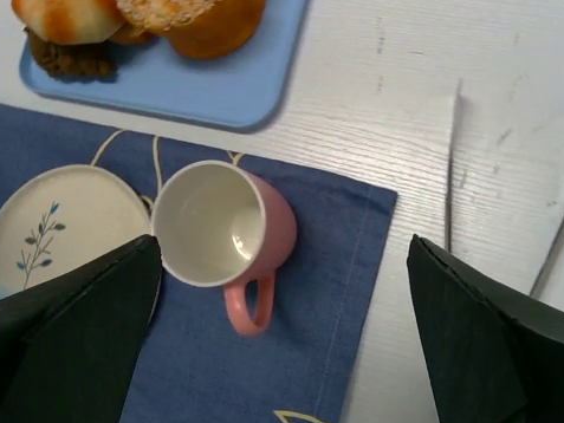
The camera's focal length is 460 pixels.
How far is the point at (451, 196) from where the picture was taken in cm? About 34.7 centimetres.
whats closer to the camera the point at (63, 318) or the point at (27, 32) The point at (63, 318) is nearer.
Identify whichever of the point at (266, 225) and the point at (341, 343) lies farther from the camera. The point at (341, 343) is further.
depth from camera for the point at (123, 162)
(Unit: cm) 44.7 centimetres.
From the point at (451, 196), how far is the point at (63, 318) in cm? It comes to 30.9 centimetres.
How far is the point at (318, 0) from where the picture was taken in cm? The point at (318, 0) sits about 40.6 centimetres away.
